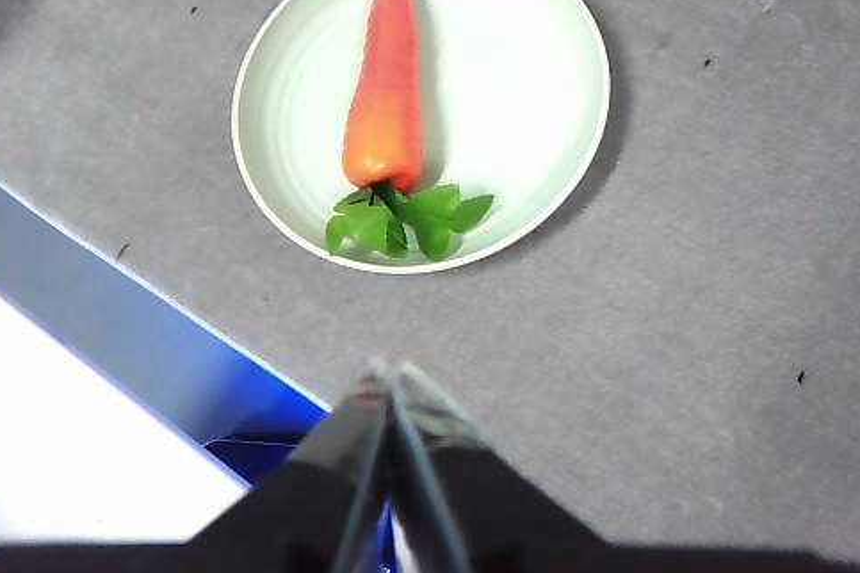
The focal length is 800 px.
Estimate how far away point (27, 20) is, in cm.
51.3
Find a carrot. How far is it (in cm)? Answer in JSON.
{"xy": [383, 127], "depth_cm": 39.3}
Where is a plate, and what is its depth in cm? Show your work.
Position in the image: (513, 56)
Edges: (234, 104), (608, 104)
Span in the image = 608 − 234 = 374 px
Actual span ≈ 19.3 cm
Depth = focal length × actual span / span in the image = 800 × 19.3 / 374 = 41.3 cm
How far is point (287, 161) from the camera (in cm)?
43.0
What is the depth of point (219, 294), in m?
0.42
